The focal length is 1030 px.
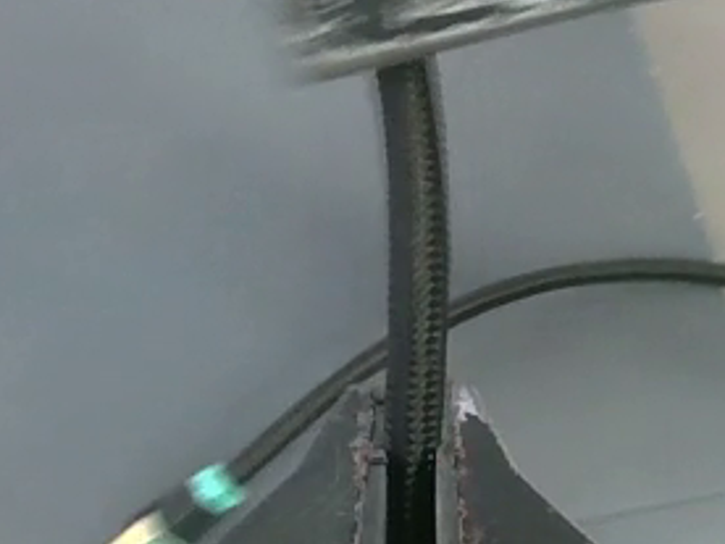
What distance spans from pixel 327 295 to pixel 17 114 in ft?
0.423

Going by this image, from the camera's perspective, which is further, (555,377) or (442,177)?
(555,377)

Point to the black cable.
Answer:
[413,224]

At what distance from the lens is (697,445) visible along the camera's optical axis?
0.270m

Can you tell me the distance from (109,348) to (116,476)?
0.129 ft

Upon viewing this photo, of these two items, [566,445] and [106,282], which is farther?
[106,282]

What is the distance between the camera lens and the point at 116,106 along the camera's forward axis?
0.345 m

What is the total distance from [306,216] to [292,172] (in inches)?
0.68

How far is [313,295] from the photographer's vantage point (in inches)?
11.99

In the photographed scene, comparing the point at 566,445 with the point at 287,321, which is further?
the point at 287,321

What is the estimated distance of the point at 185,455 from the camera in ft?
0.942

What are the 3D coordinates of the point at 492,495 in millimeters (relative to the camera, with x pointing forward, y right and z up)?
(100, 13, -22)

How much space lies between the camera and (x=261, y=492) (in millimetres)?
279

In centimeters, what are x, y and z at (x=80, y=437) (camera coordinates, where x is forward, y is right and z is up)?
(29.3, -8.0, -4.7)

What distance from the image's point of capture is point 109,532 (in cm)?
28.0

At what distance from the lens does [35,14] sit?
0.367m

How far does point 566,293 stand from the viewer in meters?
0.295

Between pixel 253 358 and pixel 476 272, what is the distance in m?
0.070
